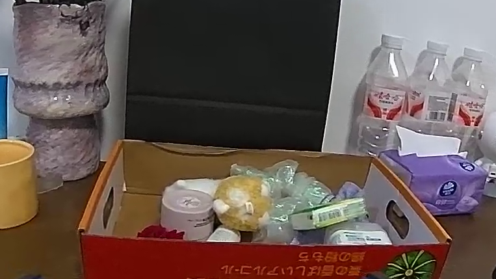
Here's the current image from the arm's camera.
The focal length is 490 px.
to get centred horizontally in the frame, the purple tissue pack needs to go left.
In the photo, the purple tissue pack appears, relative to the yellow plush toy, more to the right.
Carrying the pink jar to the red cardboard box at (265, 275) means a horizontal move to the right in the frame.
